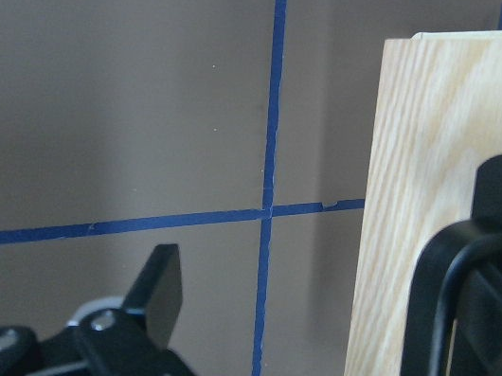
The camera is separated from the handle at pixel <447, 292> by 13.4 centimeters.
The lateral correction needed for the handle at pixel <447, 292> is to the right.
